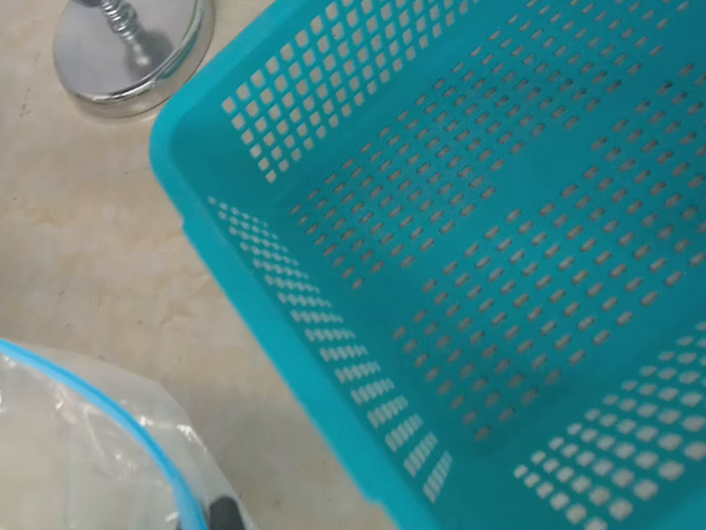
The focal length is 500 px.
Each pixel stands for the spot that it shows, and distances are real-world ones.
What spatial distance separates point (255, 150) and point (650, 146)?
0.690ft

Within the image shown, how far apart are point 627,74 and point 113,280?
33.7 centimetres

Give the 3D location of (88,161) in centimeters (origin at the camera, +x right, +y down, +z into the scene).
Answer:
(-20.9, -7.5, 35.2)

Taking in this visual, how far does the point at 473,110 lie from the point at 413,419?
17.7 centimetres

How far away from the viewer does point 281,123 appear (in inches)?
11.25

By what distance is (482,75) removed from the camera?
0.334 meters

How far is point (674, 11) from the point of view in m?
0.333

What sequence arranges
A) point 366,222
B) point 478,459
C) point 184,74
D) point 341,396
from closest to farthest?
point 341,396
point 478,459
point 366,222
point 184,74

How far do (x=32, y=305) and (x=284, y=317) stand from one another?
0.778 ft

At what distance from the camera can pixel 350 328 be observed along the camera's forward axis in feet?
0.966

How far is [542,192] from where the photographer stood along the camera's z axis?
12.40 inches

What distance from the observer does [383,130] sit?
1.097ft

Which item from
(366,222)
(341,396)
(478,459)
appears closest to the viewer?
(341,396)

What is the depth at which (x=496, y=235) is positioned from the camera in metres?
0.312

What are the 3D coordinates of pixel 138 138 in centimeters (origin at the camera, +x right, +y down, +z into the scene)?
(-16.5, -9.0, 35.3)

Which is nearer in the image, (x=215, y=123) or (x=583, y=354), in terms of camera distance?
(x=215, y=123)

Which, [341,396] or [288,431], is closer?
[341,396]

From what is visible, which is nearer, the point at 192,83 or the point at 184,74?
the point at 192,83

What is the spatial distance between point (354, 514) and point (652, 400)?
146 mm

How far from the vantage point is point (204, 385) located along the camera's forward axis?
1.014 ft

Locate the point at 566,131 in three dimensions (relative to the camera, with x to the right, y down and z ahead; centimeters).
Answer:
(11.4, -7.2, 32.2)

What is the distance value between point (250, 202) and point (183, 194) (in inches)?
2.86

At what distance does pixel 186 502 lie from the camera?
88 mm
